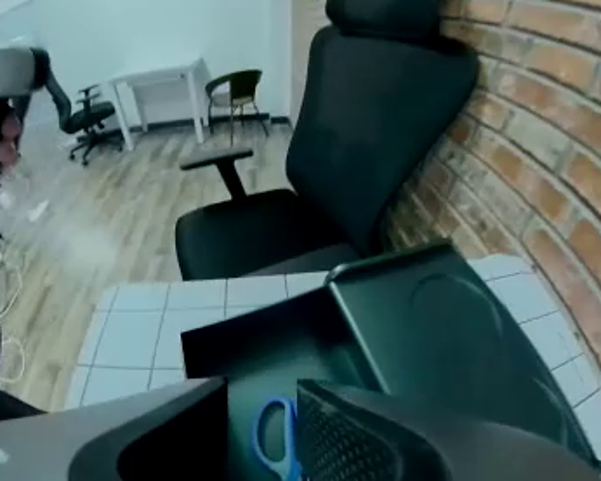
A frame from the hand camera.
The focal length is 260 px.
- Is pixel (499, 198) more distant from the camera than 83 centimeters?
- no
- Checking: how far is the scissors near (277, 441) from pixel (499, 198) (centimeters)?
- roughly 48.2 centimeters
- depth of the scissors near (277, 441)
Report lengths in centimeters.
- roughly 17.7 centimeters
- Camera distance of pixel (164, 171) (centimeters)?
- roughly 190.3 centimeters
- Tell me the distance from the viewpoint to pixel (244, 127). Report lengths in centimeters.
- roughly 260.6 centimeters
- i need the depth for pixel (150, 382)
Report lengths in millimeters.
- roughly 194 millimeters
